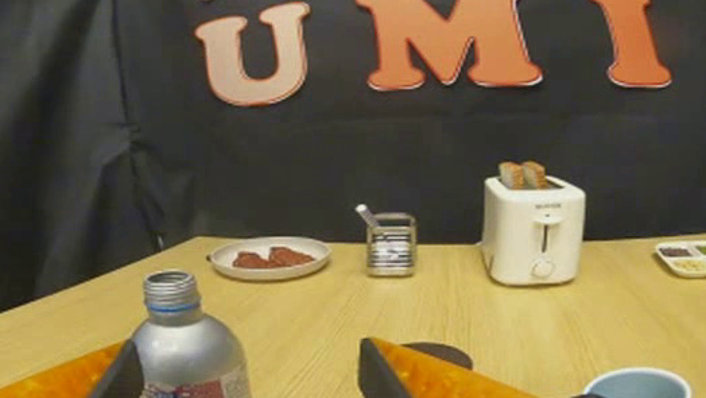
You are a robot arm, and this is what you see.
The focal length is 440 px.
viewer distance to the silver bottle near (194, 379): 0.218m
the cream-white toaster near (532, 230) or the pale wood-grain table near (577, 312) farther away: the cream-white toaster
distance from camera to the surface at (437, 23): 0.911m
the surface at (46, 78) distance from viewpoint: 0.947m
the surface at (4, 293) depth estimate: 0.834m
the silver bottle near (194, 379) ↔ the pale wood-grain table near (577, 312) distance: 0.475m
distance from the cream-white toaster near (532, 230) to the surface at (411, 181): 0.438m
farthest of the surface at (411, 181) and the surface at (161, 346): the surface at (411, 181)
